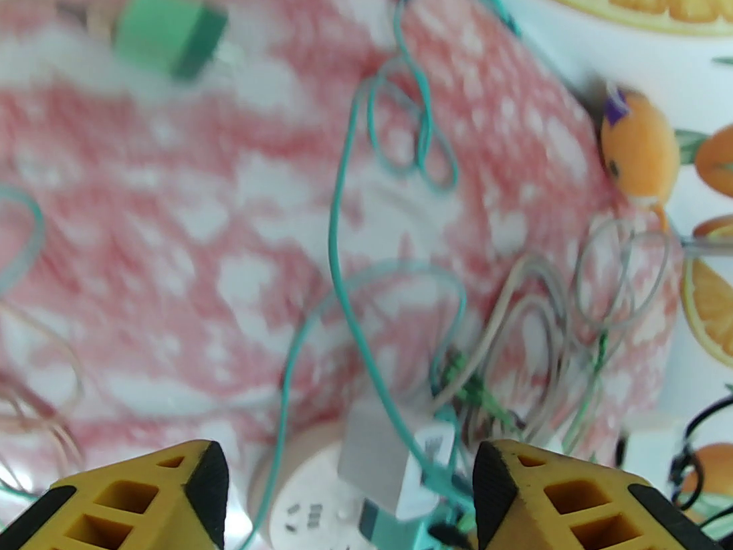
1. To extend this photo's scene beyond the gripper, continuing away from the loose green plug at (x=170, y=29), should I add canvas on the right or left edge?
Right
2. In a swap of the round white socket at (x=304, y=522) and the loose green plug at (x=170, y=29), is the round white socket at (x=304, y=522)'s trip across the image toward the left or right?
Left
